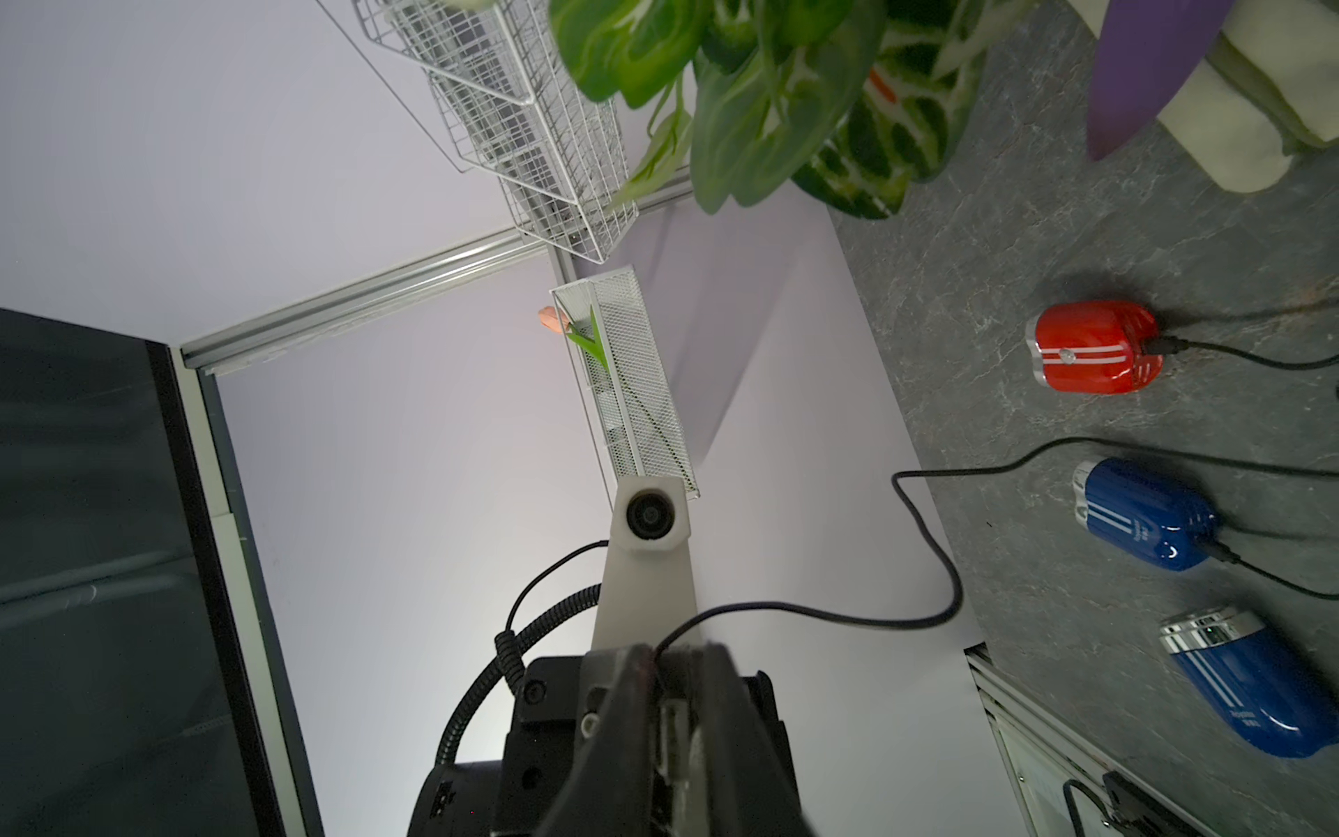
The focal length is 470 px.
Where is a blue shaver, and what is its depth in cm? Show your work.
Pixel: (1151, 515)
Edges: (1125, 550), (1160, 475)
Size in pixels = sqrt((1160 - 1125)^2 + (550 - 475)^2) = 83 px
Real size: about 4.9 cm
Depth = focal length * real size / size in pixels = 470 * 4.9 / 83 = 27.7 cm
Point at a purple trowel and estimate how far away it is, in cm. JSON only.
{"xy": [1155, 42], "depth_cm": 22.2}
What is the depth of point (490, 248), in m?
0.69
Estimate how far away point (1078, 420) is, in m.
0.35
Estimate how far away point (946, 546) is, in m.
0.65
